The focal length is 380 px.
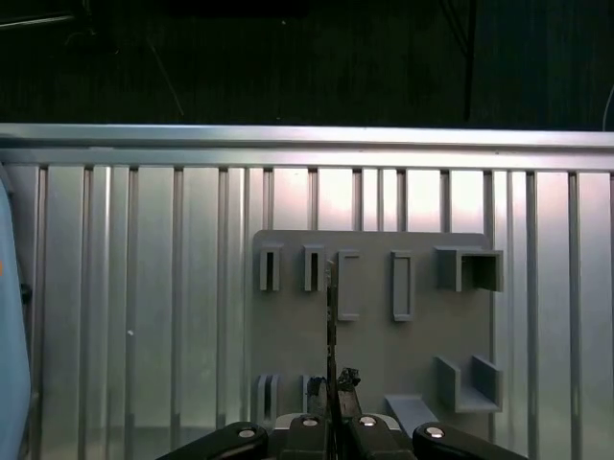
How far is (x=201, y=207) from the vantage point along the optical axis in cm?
33.4

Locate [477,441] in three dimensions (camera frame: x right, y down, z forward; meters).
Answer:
(0.048, 0.058, 0.106)

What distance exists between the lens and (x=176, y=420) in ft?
1.077

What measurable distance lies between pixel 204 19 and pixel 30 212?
1065 mm

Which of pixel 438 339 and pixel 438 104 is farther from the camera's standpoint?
pixel 438 104

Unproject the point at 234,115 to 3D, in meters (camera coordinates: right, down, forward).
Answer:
(-0.215, -0.363, 1.150)

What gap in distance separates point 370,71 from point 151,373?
1.103 meters

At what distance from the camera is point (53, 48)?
1.137m

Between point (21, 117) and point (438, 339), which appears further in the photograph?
point (21, 117)

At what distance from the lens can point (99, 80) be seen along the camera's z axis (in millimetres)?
1142

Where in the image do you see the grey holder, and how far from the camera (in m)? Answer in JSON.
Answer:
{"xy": [374, 345], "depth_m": 0.328}

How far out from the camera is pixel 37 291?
32.8 cm

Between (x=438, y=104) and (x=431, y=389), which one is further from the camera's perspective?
(x=438, y=104)

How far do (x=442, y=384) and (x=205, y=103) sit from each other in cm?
107.2

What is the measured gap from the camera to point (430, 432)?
4.34 inches

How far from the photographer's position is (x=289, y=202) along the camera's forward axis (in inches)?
13.23

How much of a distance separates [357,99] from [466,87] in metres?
0.336

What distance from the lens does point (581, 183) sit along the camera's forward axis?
13.60 inches
